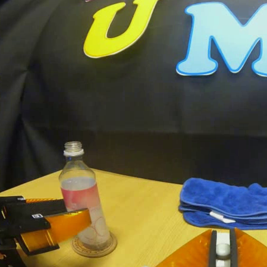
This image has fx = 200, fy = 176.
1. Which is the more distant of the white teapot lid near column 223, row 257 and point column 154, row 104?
Point column 154, row 104.
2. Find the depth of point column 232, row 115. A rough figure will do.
47 cm.
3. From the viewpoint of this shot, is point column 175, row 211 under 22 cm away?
No.
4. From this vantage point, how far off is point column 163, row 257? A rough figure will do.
26 cm.
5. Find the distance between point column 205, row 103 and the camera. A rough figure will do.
51 cm.
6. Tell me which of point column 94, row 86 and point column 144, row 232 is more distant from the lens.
Point column 94, row 86.
